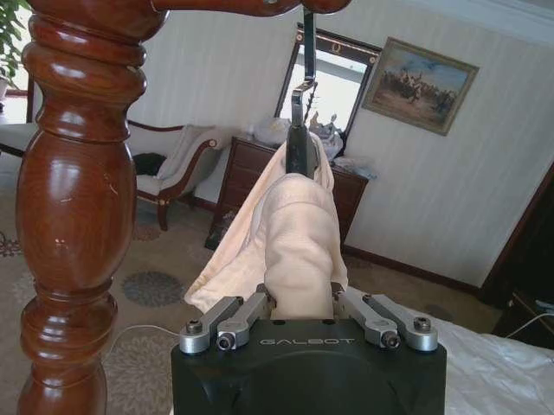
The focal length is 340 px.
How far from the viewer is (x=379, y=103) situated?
3074mm

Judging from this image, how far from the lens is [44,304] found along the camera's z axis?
27.9 centimetres

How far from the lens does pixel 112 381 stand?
56.89 inches

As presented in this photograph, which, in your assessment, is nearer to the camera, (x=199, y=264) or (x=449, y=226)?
(x=199, y=264)

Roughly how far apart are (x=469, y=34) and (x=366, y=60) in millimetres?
870

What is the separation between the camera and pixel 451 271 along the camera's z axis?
138.12 inches

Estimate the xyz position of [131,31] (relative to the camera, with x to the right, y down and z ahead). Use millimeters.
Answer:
(-92, -114, 212)

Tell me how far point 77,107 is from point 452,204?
357.6 centimetres

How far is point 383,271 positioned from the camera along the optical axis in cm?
344.8

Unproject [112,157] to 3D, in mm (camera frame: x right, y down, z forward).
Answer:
(-122, -40, 248)

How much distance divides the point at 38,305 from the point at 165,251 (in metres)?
2.373

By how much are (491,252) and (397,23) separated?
2.364 m

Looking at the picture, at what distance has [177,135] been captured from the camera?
325.3 cm

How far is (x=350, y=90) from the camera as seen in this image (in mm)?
3047

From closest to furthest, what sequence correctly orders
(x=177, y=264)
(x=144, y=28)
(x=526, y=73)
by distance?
(x=144, y=28) < (x=177, y=264) < (x=526, y=73)

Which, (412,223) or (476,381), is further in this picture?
(412,223)

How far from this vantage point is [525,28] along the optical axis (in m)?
2.796

